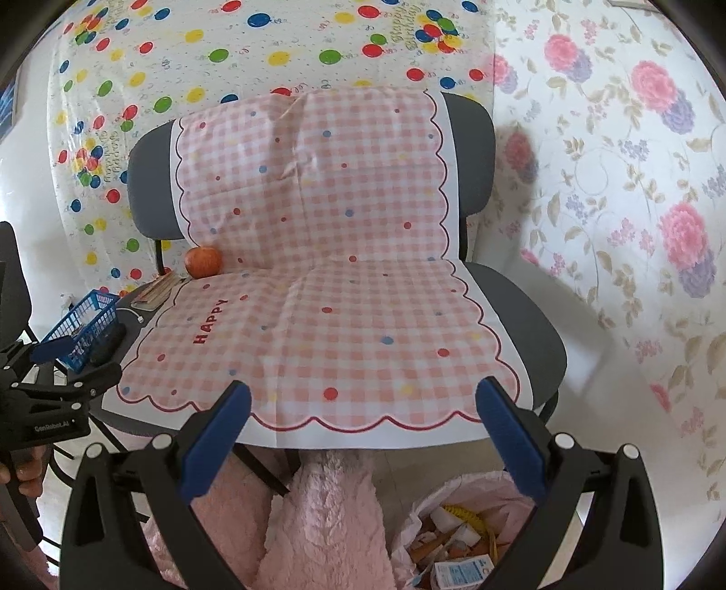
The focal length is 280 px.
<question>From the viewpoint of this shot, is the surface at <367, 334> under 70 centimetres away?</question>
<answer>yep</answer>
